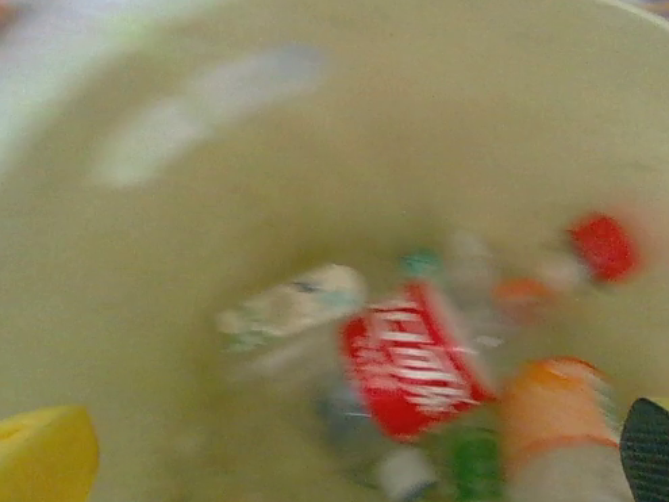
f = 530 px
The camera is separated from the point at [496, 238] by 26.7 centimetres.
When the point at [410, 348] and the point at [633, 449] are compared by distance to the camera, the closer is the point at [633, 449].
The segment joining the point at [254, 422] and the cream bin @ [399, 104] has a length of 19.5 centimetres.
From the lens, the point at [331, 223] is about 29.5 centimetres away.
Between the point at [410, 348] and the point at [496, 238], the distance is 8.4 centimetres.
